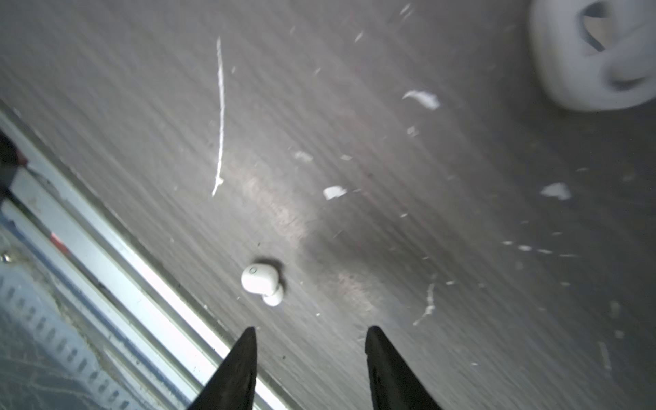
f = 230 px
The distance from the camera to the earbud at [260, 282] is 131 millimeters.
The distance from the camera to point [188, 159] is 138 millimeters.
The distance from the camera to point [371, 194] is 123 millimeters.
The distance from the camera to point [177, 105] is 133 millimeters.
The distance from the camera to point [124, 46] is 131 millimeters.
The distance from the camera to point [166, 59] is 129 millimeters.
